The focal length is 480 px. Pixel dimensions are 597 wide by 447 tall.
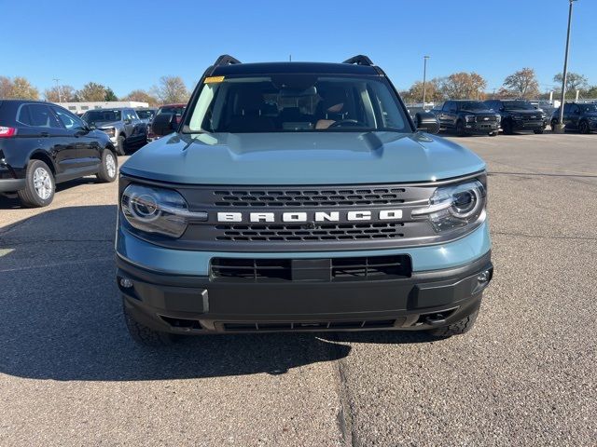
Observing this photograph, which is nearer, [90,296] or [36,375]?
[36,375]

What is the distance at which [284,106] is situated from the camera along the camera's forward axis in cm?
378

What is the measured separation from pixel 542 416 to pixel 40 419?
255 centimetres

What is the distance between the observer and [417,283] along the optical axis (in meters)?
2.27

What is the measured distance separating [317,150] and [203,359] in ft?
4.86

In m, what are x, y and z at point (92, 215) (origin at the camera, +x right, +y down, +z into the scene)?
(-2.98, -0.11, 6.91)

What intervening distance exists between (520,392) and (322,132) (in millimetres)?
1990

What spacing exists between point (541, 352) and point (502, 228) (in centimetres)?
329

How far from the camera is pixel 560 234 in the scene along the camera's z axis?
5727mm

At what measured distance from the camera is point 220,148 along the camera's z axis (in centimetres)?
267

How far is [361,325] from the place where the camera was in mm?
2424

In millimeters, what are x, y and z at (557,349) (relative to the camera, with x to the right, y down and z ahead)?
(1648, 804, 3035)

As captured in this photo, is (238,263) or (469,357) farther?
(469,357)

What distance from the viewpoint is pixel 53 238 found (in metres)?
5.69

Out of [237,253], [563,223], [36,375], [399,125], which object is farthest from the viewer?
[563,223]

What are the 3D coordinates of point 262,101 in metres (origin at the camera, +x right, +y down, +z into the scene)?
(-0.29, -0.98, 3.82)

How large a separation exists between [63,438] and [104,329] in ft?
3.70

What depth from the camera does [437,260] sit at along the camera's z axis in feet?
7.54

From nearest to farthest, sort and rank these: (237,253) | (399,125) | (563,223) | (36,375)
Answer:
(237,253) < (36,375) < (399,125) < (563,223)

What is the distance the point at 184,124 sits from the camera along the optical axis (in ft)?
11.8

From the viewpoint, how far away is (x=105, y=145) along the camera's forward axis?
9969 millimetres

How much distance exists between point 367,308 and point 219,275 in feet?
2.38

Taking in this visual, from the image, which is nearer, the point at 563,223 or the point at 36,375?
the point at 36,375
